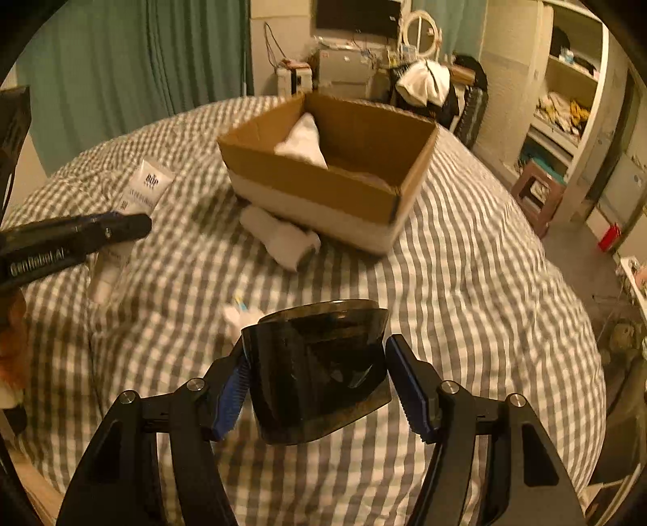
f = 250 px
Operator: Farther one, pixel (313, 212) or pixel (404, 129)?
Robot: Pixel (404, 129)
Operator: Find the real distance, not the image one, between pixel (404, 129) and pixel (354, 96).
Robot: ~184.2cm
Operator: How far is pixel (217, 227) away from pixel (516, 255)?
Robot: ~38.7cm
